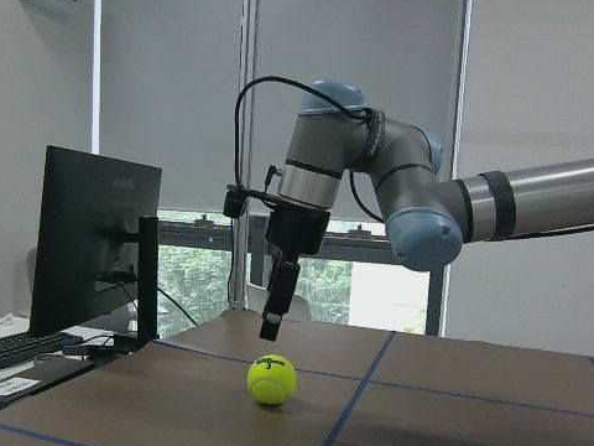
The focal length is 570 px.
Q1. How much more distant from the viewpoint is the surface at (3, 405) than the surface at (524, 203) in cm?
A1. 16.4

Q2. Between the surface at (432, 388) and the surface at (71, 346), what's closest to the camera?
A2. surface at (432, 388)

Q3. what is distance of the surface at (449, 406) to the camera
Answer in cm.
A3. 83.6

Q4. I want to know how far the surface at (506, 405) is from the surface at (3, 405). Answer in cm.
A4. 74.6

Q5. Estimate the camera's range to the surface at (506, 405). Answer in cm.
A5. 85.5

Q6. Say the depth of the surface at (22, 128). Answer in cm.
A6. 239.0

